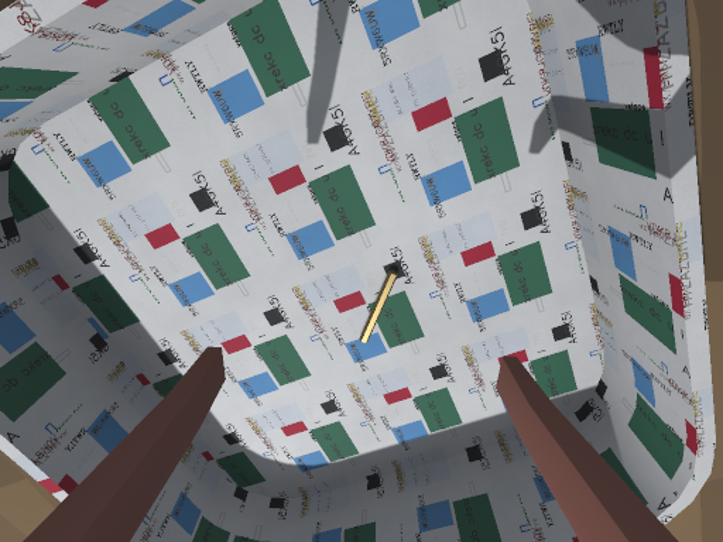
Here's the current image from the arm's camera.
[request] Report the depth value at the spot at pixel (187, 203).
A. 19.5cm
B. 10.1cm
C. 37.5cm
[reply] A. 19.5cm
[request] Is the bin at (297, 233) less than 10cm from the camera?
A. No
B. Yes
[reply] A. No
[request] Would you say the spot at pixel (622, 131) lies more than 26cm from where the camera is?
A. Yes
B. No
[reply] B. No
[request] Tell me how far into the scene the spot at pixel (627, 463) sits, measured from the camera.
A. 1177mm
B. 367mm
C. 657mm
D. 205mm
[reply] D. 205mm
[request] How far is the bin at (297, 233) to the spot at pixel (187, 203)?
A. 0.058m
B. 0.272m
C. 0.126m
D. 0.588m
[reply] A. 0.058m
